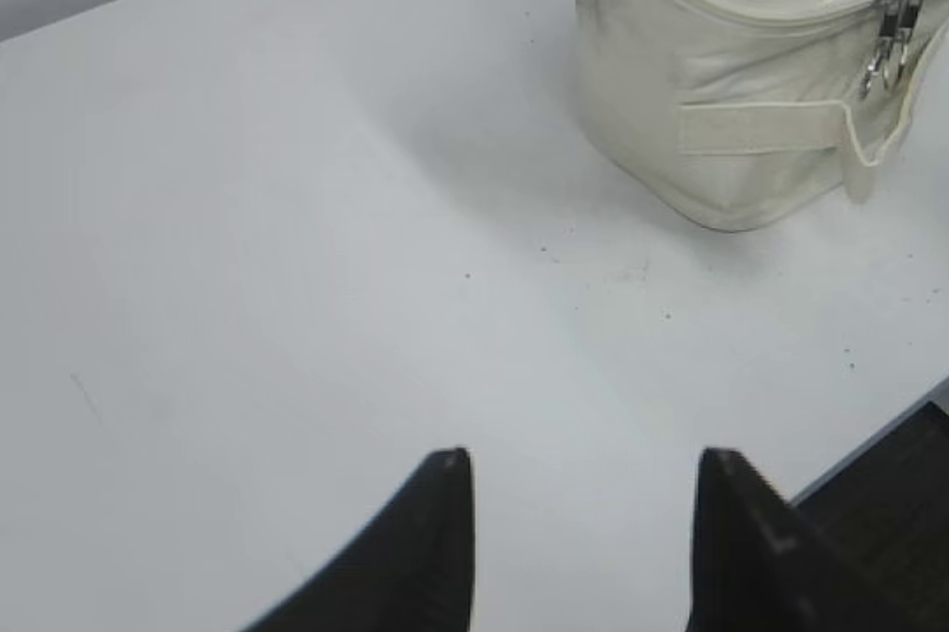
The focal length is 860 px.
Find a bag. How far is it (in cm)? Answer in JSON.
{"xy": [762, 25], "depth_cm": 37.5}
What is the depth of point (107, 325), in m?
0.448
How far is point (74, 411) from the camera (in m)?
0.415
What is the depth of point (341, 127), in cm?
54.5
